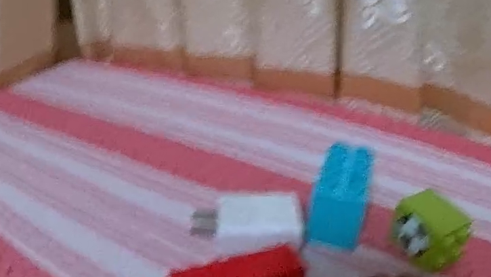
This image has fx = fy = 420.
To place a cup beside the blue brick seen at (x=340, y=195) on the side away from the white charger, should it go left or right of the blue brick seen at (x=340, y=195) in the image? right
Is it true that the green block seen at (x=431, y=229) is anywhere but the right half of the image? no
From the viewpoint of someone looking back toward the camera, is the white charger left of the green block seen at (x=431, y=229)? no
